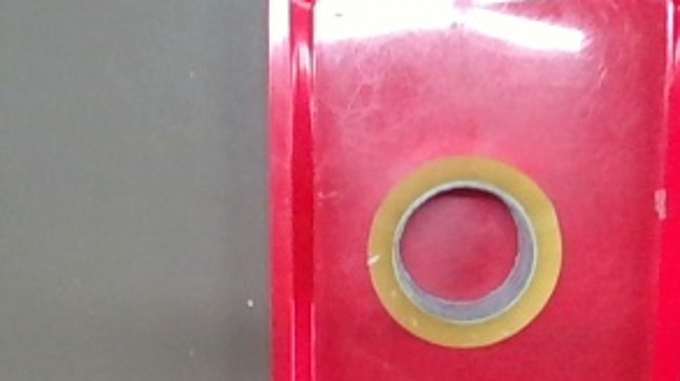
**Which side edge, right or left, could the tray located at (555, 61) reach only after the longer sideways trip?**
left

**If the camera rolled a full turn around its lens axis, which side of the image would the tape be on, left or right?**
right

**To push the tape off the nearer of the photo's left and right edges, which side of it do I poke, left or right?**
left

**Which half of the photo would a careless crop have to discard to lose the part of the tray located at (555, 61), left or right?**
right

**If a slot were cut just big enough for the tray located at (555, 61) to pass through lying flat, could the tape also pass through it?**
yes

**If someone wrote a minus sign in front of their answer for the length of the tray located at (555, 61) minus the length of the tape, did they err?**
yes

